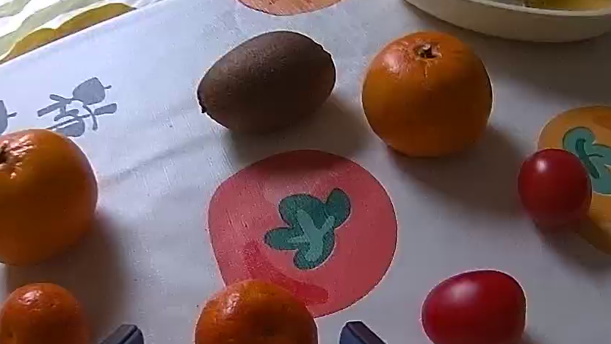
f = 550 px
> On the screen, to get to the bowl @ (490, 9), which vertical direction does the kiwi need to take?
up
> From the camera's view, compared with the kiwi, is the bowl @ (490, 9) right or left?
right
